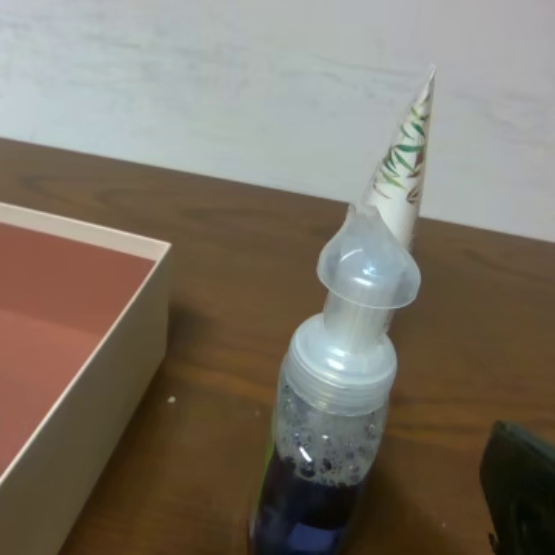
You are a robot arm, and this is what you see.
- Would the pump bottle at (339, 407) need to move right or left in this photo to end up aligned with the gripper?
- left
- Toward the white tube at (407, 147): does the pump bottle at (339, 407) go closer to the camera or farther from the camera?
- farther
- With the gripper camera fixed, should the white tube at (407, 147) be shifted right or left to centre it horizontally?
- left
